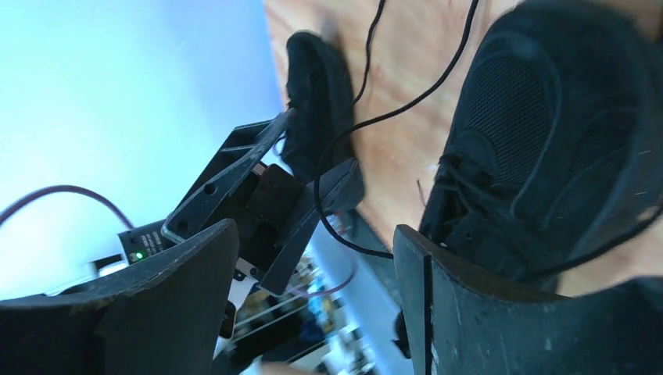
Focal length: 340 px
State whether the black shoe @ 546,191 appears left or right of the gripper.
Right.
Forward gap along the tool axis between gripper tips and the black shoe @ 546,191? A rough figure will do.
1 in.
